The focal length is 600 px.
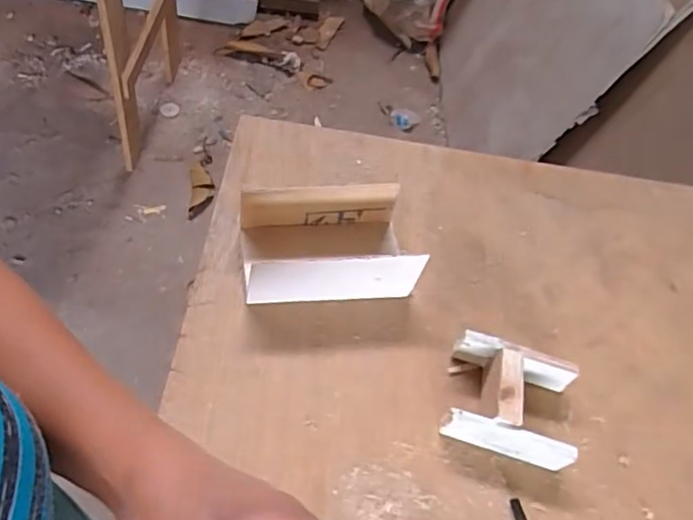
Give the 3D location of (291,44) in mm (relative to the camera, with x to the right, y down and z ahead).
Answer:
(-177, -698, 1886)

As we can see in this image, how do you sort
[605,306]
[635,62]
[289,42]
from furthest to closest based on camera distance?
[289,42] → [635,62] → [605,306]

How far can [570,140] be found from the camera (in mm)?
1308

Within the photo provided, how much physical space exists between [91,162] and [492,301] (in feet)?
4.151

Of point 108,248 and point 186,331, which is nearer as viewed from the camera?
point 186,331

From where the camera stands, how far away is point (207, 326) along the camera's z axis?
506 millimetres

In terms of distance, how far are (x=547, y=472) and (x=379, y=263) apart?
192 millimetres

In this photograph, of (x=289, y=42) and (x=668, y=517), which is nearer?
(x=668, y=517)

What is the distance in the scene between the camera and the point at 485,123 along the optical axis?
162.0 centimetres

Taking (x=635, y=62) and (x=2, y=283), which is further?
(x=635, y=62)

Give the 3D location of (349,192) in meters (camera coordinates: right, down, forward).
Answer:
(0.001, -0.061, 0.535)

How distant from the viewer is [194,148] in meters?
1.596

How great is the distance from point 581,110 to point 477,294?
86.5 cm

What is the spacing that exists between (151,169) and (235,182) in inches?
40.98

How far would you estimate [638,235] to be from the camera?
635mm

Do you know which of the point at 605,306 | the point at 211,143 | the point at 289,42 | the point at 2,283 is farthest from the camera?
the point at 289,42

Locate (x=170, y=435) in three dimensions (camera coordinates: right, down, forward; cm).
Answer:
(-9.1, 8.9, 30.9)

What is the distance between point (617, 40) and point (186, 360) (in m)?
1.080

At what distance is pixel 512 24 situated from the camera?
1591 millimetres

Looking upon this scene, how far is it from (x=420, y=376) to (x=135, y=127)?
3.774 feet

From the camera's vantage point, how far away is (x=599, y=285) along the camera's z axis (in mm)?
598

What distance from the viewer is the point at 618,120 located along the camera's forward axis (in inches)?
46.77

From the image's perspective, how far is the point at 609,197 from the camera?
65.3cm
